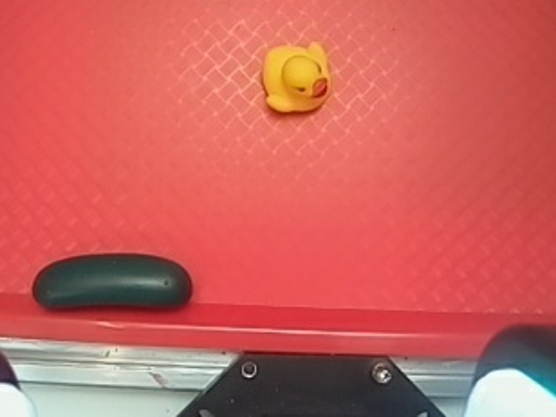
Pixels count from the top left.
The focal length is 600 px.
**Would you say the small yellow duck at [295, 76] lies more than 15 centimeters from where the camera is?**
Yep

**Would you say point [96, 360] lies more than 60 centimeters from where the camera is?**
Nope

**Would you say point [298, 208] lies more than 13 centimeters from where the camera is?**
Yep

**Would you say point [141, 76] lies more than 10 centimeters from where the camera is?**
Yep

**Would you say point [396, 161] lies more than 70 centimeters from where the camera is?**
Nope

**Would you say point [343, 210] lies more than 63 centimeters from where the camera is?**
Nope

